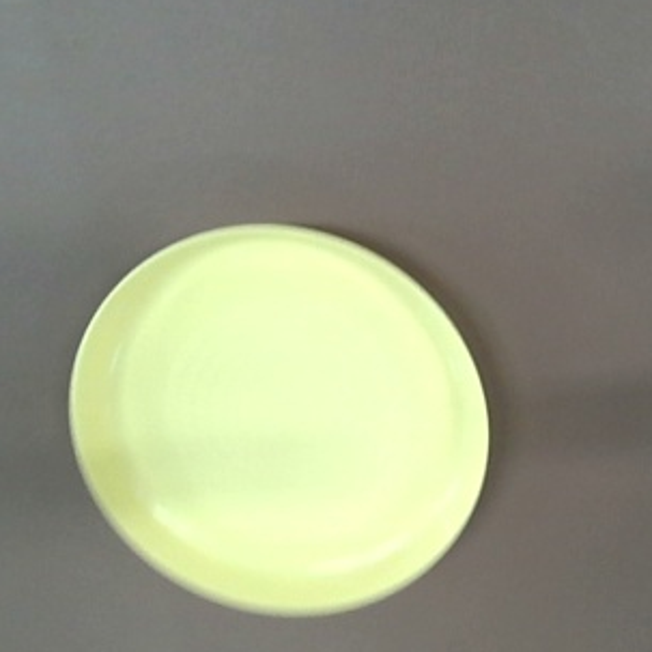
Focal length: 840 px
1. Quick one: is the yellow plate at 278,407 under 41 centimetres wide?
Yes
2. depth of the yellow plate at 278,407
37.2 centimetres
